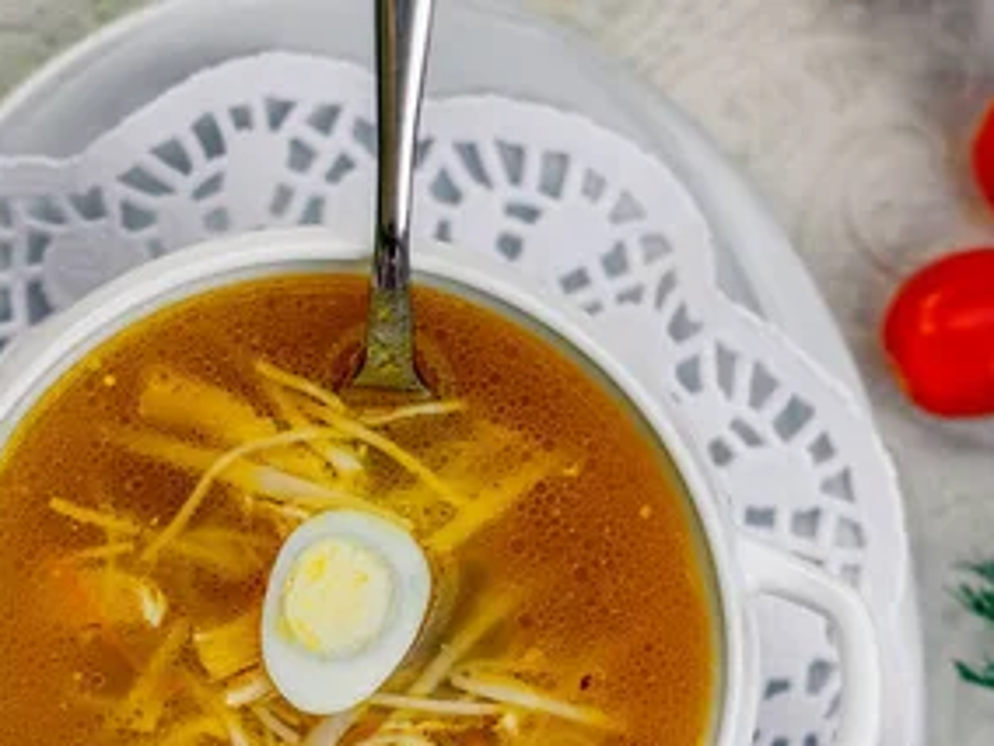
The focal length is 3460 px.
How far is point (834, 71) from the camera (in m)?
0.615
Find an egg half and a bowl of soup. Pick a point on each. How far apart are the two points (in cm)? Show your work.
Egg half: pixel (341, 611), depth ≈ 49.6 cm
Bowl of soup: pixel (323, 663), depth ≈ 49.8 cm
Offset across the image ≈ 0.8 cm
Depth offset = 49.8 - 49.6 = 0.2 cm
Straight-line distance = √(offset across the image² + depth offset²) = √(0.8² + 0.2²) = 0.8 cm
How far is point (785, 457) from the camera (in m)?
0.551
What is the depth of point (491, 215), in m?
0.551
